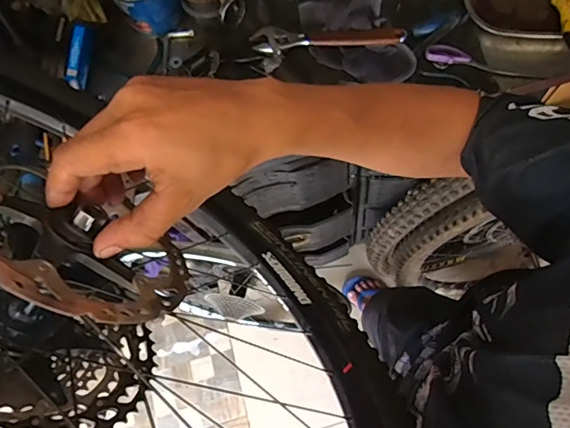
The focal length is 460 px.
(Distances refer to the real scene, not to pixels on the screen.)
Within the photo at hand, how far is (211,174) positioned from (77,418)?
174mm

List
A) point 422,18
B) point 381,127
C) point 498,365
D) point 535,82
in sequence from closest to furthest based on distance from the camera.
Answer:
point 498,365 < point 381,127 < point 535,82 < point 422,18

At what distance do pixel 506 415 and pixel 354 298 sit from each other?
1.127m

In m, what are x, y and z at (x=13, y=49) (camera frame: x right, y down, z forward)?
(-0.401, -0.246, 0.741)

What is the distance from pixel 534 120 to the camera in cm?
34.7

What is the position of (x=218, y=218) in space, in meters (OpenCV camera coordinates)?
(-0.084, 0.005, 0.614)

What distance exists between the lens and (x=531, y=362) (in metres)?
0.262

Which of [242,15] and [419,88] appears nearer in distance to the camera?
[419,88]

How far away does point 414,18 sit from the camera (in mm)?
760

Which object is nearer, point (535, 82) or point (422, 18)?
point (535, 82)

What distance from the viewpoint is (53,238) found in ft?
0.976

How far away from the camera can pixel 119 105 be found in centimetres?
27.9

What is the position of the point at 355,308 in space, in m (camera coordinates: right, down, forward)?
(0.215, 0.283, 1.381)

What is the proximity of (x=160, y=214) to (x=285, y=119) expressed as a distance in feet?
0.334

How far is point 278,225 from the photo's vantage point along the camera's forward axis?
95.6 cm

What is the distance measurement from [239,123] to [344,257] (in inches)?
46.98

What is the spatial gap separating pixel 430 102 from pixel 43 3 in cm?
65.8

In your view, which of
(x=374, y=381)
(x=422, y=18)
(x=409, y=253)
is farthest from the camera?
(x=409, y=253)

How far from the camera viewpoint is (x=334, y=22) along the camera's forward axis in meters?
0.723

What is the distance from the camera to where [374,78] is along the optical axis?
70.7 centimetres

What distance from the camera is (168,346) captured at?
1.475 meters

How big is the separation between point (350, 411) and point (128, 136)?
332 mm
